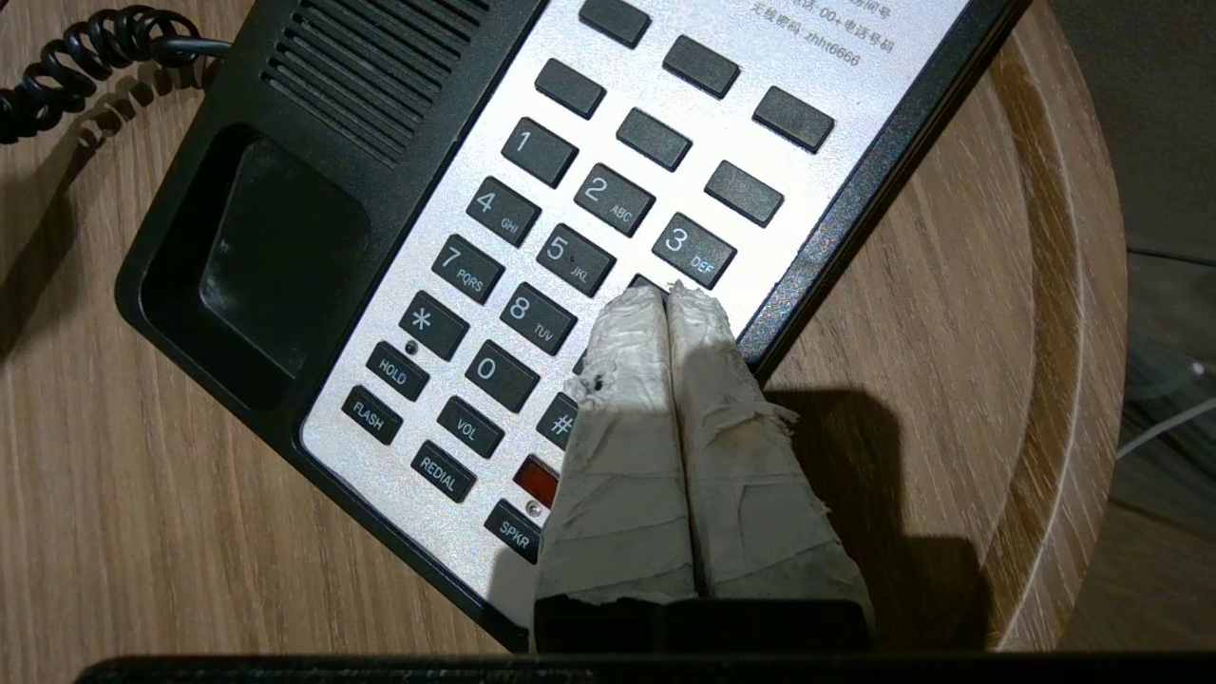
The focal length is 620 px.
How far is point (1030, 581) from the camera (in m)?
0.143
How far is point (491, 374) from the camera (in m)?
0.131
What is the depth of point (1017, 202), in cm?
15.5
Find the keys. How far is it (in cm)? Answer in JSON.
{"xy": [570, 256], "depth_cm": 12.7}
